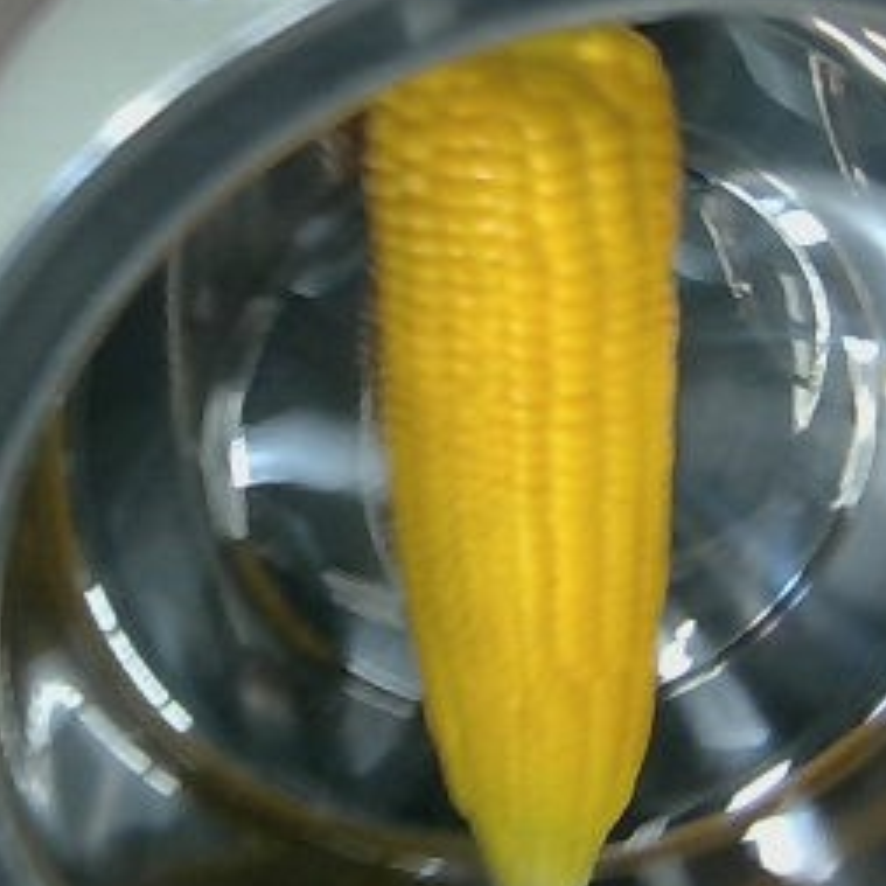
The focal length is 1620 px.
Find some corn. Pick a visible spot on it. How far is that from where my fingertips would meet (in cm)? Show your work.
Where the fingertips would meet: at (442, 811), depth ≈ 16.0 cm
Corn: at (523, 169), depth ≈ 23.9 cm
Forward = object depth − fingertip depth = 23.9 − 16.0 = 7.9 cm
Right of the fingertips ≈ 1.8 cm
Down from the fingertips ≈ -6.6 cm
Distance = √(forward² + right² + down²) = √(7.9² + 1.8² + (-6.6)²) = 10.5 cm
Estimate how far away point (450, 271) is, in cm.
25.2
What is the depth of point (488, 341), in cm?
25.6
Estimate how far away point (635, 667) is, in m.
0.28
